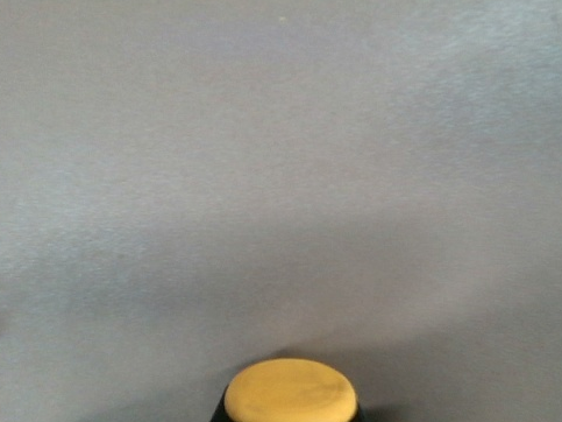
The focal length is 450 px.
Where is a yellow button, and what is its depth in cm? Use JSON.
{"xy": [290, 401], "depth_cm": 12.4}
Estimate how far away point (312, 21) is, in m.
0.137
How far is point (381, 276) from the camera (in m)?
0.147
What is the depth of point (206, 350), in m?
0.156
